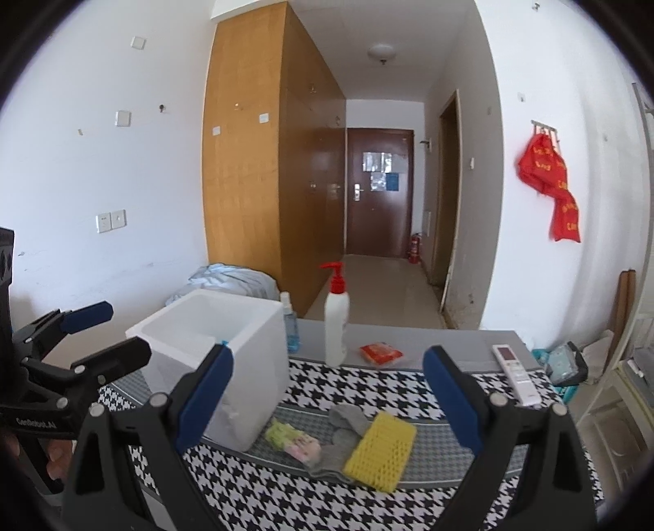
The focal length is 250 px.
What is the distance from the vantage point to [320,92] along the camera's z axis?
6.362 ft

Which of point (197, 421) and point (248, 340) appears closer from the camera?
point (197, 421)

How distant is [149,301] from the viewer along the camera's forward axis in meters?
1.154

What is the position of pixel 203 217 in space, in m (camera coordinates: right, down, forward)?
(-0.871, -0.427, 1.568)

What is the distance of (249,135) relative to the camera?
4.316 feet

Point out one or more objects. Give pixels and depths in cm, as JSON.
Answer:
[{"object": "desk", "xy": [360, 384], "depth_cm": 41.5}, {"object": "foam box", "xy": [255, 371], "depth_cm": 29.3}, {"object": "yellow sponge", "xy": [380, 449], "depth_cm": 26.2}]

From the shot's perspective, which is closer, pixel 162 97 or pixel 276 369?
pixel 276 369

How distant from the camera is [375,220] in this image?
12.449 feet

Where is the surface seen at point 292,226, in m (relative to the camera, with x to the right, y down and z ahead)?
(-0.241, -0.358, 1.705)

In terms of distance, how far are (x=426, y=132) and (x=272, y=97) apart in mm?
2689

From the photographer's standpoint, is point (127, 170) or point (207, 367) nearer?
point (207, 367)

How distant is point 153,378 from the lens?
268 mm

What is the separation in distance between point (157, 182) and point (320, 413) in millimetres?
1429

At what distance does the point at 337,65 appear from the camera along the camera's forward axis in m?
2.080

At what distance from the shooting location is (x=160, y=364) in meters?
0.241

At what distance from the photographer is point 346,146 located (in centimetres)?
349.6

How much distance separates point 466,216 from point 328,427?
180.9 centimetres

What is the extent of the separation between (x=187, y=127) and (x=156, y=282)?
3.266 feet
